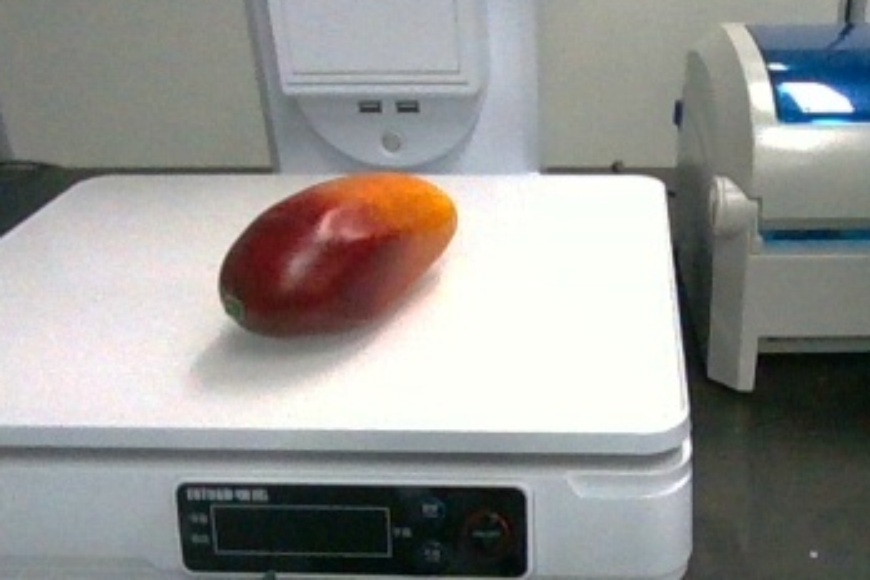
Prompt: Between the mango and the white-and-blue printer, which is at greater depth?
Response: white-and-blue printer

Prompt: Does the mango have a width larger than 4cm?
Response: Yes

